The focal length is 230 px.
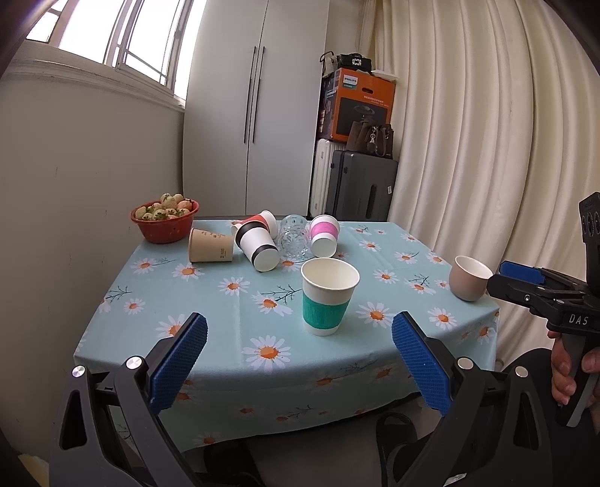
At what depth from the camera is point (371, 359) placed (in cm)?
28.2

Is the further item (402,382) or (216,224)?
(216,224)

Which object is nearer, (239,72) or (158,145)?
(158,145)

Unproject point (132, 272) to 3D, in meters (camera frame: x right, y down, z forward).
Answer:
(-0.337, 0.044, 0.373)

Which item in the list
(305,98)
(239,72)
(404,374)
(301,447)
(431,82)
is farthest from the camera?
(305,98)

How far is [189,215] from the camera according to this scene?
0.48 meters

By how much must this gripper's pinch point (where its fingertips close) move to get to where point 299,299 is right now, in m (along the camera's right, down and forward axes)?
(-0.004, 0.046, 0.246)

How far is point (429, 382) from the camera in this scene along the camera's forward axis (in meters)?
0.07

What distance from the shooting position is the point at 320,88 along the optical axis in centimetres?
143.9

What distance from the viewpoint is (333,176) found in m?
1.48

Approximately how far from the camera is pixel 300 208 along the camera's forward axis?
1876 mm

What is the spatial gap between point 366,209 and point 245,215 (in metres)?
0.94

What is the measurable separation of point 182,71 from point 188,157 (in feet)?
2.27

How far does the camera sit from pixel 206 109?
1339mm

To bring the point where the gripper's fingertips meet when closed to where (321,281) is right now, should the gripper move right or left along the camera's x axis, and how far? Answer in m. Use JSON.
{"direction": "right", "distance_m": 0.028}

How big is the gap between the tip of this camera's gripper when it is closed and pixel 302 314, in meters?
0.20

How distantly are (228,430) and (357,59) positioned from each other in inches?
74.11

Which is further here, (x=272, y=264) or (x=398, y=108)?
(x=398, y=108)

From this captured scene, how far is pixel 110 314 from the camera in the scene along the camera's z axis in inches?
10.47

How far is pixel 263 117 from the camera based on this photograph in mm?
1472

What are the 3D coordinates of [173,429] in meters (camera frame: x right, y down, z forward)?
(-0.225, 0.315, 0.268)

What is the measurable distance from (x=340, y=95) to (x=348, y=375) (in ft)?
5.08

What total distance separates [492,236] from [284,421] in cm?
95.5

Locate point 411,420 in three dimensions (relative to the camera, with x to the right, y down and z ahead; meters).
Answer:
(0.331, 0.512, 0.502)

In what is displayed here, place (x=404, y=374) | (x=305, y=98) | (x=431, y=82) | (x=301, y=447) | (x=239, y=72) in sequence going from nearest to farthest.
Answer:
1. (x=404, y=374)
2. (x=301, y=447)
3. (x=431, y=82)
4. (x=239, y=72)
5. (x=305, y=98)

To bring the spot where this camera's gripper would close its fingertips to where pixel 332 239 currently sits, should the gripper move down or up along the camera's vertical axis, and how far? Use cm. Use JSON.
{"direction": "up", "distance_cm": 5.9}

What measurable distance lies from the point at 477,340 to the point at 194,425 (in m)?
0.59
